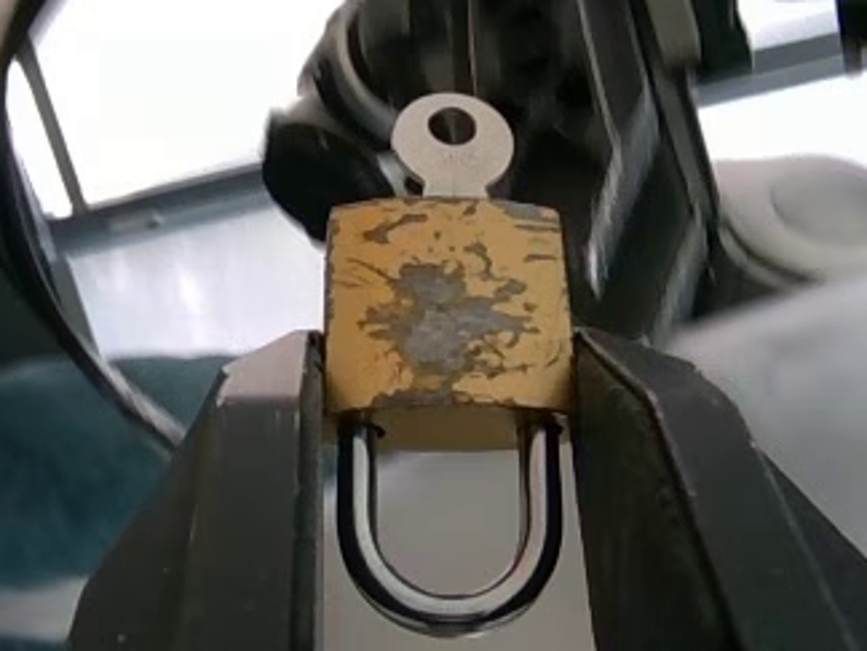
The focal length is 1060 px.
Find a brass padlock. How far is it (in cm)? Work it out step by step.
Pixel: (448, 290)
Endpoints: (328, 371), (571, 358)
Size in pixels = sqrt((571 - 328)^2 + (371 - 358)^2) = 243 px
True size: about 2.3 cm
Depth = focal length * true size / size in pixels = 1060 * 2.3 / 243 = 10.0 cm
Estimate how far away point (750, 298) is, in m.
0.334
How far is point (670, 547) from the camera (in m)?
0.069
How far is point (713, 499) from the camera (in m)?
0.069
